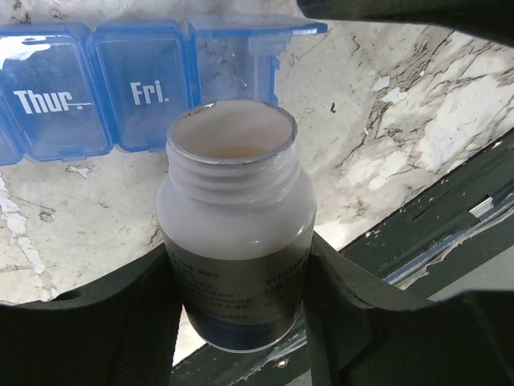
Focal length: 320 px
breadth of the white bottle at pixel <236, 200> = 0.046 m
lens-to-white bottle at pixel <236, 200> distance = 0.079 m
